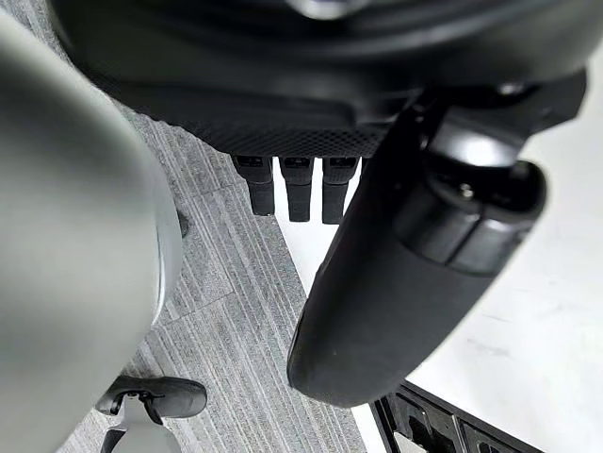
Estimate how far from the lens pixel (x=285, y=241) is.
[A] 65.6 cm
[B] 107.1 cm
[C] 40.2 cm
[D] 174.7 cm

[A] 65.6 cm

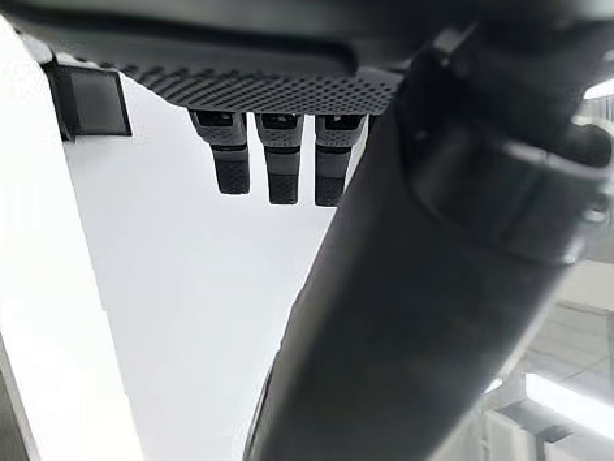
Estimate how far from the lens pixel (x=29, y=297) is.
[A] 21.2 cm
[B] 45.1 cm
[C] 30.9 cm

[B] 45.1 cm

